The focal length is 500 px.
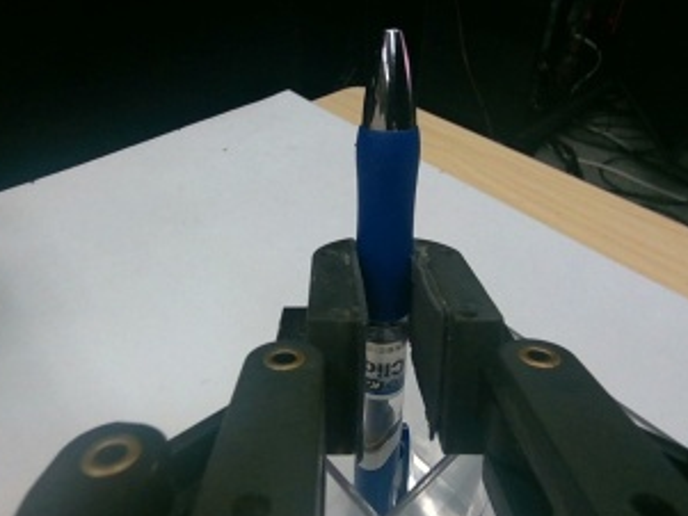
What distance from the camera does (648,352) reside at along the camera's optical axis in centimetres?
25.0

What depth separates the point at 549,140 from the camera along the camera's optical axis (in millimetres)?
1638

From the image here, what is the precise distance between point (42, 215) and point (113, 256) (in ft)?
0.266

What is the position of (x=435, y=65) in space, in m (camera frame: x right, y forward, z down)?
(0.259, 1.400, -0.547)

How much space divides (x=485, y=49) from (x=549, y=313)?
1245 mm

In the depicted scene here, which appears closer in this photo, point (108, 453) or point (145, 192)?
point (108, 453)

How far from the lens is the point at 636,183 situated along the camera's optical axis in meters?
1.445

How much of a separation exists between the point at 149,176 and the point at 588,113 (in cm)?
175.7

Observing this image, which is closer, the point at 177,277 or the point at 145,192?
the point at 177,277

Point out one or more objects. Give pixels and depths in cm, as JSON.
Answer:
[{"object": "blue pen", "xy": [385, 195], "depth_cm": 9.2}]

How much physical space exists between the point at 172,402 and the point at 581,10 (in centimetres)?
174.8

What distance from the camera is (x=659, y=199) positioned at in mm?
1385

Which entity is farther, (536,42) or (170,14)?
(536,42)

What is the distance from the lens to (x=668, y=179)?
1.458 meters

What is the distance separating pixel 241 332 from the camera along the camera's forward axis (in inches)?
10.52

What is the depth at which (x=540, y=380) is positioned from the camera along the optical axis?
0.066 meters

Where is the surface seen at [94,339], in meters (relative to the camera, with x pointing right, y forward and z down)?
(-0.134, 0.265, 0.044)

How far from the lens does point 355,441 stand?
0.261ft
